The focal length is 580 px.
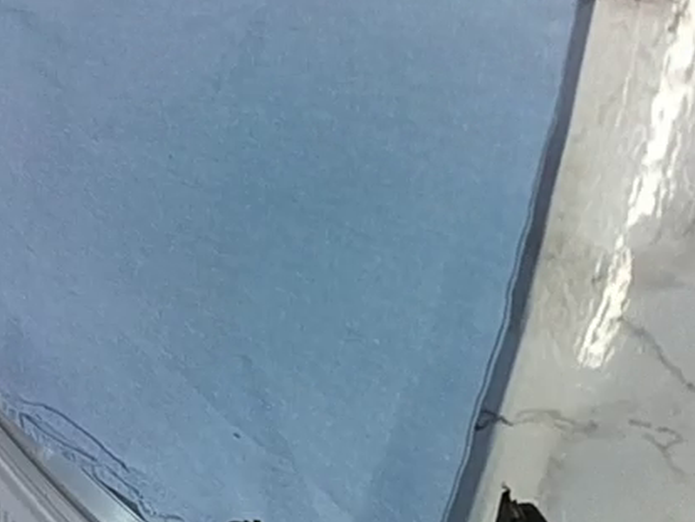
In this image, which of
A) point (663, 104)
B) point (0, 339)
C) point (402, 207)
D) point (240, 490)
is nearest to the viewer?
point (663, 104)

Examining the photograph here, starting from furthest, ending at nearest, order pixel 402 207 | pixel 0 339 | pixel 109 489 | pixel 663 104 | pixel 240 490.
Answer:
pixel 0 339
pixel 109 489
pixel 240 490
pixel 402 207
pixel 663 104

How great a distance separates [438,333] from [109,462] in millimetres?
149

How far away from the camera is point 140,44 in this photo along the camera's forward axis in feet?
0.660

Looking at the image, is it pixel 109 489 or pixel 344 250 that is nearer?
pixel 344 250

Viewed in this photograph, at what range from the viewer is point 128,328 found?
202 mm

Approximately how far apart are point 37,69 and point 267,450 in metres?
0.212

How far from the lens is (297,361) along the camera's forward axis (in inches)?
6.41

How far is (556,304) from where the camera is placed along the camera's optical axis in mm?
129

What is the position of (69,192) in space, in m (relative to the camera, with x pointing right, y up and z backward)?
(-0.117, 0.029, -0.223)

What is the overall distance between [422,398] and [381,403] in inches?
0.46

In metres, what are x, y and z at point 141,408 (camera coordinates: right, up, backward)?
(-0.075, -0.054, -0.198)

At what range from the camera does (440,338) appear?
0.140 metres

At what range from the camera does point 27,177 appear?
0.245 metres

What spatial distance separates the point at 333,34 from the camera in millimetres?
156

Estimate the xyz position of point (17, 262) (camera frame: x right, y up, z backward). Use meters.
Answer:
(-0.159, -0.001, -0.248)

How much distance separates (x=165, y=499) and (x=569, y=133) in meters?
0.182

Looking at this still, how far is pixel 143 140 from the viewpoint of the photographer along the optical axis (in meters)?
0.199

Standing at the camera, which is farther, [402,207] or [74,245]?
[74,245]

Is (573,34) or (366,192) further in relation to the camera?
(366,192)

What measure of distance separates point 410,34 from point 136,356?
0.144 meters

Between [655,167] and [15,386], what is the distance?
273 mm

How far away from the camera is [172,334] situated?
0.190 meters
